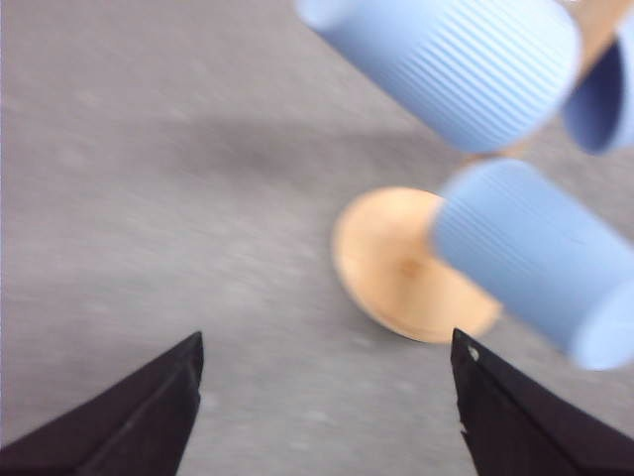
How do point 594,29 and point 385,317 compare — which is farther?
point 385,317

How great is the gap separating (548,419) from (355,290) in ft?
0.986

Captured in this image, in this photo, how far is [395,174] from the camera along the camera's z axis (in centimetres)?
47.3

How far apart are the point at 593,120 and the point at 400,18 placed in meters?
0.168

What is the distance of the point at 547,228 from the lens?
0.221m

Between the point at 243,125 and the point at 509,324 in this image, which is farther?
the point at 243,125

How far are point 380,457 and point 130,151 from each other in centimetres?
33.6

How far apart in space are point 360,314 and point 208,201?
6.61 inches

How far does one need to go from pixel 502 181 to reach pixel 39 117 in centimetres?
40.7

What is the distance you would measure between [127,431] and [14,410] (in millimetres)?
270

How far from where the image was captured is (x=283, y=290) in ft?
1.223

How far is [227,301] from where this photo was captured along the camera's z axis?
35.7 cm

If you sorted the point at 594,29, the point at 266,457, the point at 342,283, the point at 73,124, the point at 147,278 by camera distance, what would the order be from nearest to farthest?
the point at 594,29 < the point at 266,457 < the point at 147,278 < the point at 342,283 < the point at 73,124

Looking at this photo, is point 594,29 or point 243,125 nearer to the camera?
point 594,29

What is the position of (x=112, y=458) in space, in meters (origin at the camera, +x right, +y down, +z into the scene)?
(-0.039, 0.039, 0.081)

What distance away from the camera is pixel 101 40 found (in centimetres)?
48.7

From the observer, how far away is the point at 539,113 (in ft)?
0.697

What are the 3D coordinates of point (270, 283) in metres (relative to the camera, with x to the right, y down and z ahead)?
(-0.049, 0.038, 0.374)

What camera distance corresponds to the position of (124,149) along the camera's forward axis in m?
0.416

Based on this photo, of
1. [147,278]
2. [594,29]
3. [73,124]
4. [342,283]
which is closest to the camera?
[594,29]

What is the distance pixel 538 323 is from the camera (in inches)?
8.97

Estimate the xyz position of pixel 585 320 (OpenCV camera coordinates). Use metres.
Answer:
(0.119, 0.039, 0.210)

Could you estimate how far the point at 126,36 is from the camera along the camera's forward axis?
499mm
